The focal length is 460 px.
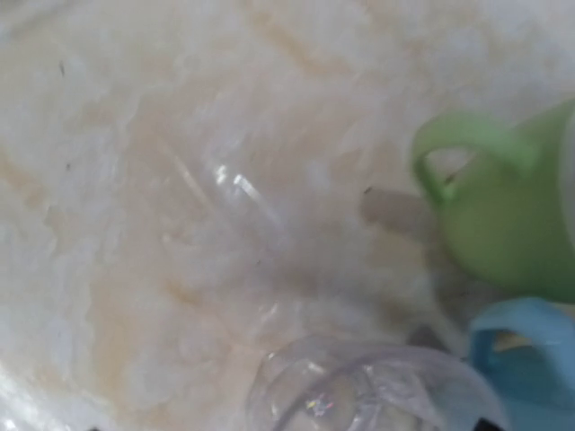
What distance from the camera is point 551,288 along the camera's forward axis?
6.07 inches

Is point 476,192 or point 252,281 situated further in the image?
point 252,281

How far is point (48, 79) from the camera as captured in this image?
0.199 meters

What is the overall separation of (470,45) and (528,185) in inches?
5.44

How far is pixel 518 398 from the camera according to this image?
0.152 metres

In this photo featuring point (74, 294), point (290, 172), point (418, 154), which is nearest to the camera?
point (418, 154)

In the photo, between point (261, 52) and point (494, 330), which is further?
point (261, 52)

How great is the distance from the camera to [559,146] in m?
0.131

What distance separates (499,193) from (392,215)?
7.2 centimetres

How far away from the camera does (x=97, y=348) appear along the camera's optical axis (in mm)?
193

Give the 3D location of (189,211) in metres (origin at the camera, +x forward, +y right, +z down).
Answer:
(0.206, -0.043, -0.002)

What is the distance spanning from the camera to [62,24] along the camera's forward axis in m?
0.203

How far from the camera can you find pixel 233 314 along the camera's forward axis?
0.675 ft

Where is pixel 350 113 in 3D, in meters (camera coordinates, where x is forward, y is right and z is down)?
(0.226, 0.034, -0.051)

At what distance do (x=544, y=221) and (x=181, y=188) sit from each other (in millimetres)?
150

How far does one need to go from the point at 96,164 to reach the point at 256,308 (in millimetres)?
99

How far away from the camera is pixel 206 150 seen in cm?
21.0

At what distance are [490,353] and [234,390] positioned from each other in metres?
0.115

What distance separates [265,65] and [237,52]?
0.049ft

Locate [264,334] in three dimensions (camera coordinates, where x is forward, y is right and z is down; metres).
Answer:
(0.207, -0.009, 0.055)

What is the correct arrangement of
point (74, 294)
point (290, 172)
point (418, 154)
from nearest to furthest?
point (418, 154) < point (74, 294) < point (290, 172)

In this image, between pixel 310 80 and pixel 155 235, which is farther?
pixel 310 80

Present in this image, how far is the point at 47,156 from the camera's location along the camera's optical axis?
19.6 centimetres
